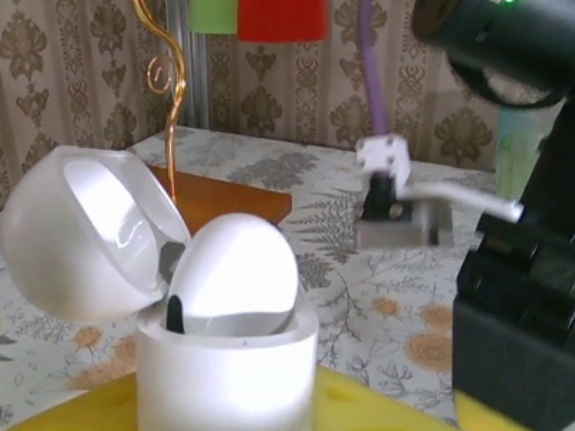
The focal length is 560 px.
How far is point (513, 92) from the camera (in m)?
0.649
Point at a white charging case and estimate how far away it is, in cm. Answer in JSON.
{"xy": [226, 404], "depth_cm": 5.7}
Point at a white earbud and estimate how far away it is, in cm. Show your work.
Location: (237, 266)
Endpoints: (173, 274), (296, 274)
Size in pixels = 296 - 173 = 123 px
True size ~ 1.4 cm
Depth = focal length * true size / size in pixels = 560 * 1.4 / 123 = 6.4 cm
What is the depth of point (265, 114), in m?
0.836
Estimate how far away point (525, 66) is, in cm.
20.9
